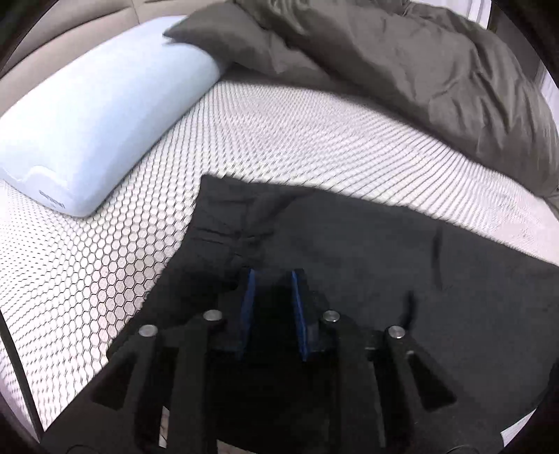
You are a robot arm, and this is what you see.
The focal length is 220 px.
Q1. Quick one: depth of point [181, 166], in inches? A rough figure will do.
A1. 8

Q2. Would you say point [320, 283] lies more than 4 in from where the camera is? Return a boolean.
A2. True

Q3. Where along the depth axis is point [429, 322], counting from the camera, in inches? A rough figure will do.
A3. 5

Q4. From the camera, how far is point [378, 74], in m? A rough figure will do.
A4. 0.26

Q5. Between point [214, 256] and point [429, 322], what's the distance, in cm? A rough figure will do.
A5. 18

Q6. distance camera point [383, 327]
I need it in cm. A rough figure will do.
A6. 13

